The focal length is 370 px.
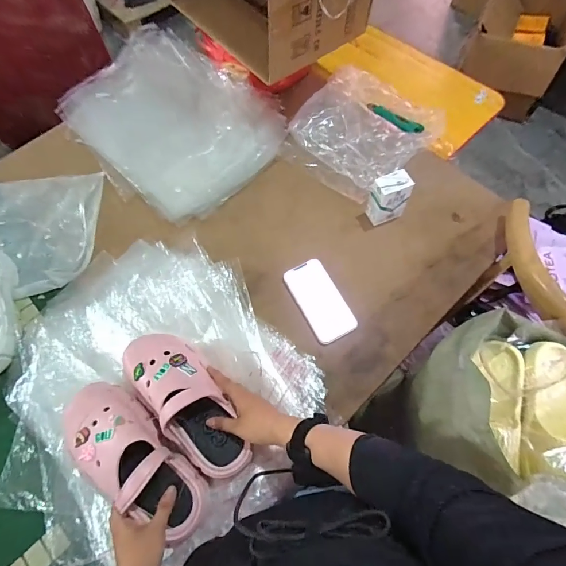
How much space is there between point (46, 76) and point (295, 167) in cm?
84.3

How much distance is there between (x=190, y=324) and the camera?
0.636 meters

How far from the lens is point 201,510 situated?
1.638 ft

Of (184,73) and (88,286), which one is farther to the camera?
(184,73)

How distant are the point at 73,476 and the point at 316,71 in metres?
1.048

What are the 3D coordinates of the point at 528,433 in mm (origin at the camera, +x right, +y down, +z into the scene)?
(370, 226, 550)

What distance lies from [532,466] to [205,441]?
48.9 cm

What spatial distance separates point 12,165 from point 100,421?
64.8 cm

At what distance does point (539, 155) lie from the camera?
1.539 metres

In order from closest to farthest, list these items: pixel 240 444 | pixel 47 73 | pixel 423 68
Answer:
1. pixel 240 444
2. pixel 423 68
3. pixel 47 73

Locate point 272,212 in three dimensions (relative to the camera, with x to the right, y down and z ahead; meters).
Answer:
(-0.022, -0.153, 0.791)

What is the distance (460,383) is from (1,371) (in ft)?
2.367

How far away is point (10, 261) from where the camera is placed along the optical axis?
0.702 metres

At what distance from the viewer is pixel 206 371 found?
55.3 centimetres

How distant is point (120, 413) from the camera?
0.522 meters

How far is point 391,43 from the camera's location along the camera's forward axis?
0.966 metres

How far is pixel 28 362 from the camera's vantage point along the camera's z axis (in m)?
0.588

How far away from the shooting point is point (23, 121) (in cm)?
108.8

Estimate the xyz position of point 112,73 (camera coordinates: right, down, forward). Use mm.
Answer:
(-413, -508, 885)

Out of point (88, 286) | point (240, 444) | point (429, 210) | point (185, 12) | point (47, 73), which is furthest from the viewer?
point (47, 73)

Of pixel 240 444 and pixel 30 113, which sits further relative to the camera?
pixel 30 113

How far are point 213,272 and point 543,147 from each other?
158.6 cm

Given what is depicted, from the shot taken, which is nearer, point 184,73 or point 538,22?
point 184,73
